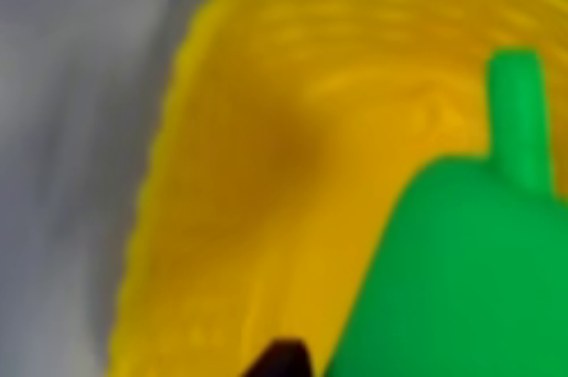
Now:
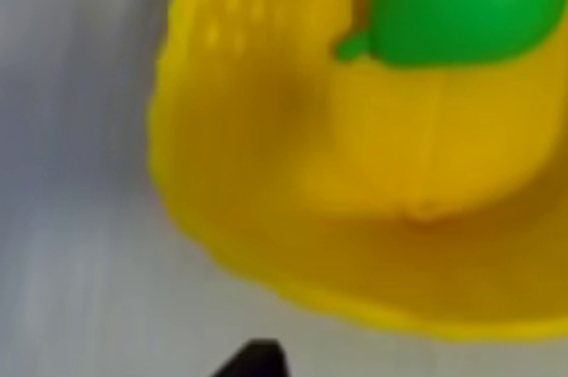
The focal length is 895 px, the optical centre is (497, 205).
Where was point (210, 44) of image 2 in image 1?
[159, 314]
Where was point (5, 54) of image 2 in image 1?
out of view
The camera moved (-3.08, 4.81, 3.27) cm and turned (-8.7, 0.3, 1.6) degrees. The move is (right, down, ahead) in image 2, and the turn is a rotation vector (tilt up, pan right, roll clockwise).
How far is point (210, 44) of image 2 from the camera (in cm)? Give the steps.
In image 1: (159, 314)
Lens distortion: too large to triangulate
Depth ≈ 27.2 cm
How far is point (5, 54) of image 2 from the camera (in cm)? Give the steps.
In image 1: out of view, so can't triangulate
Depth ≈ 36.0 cm
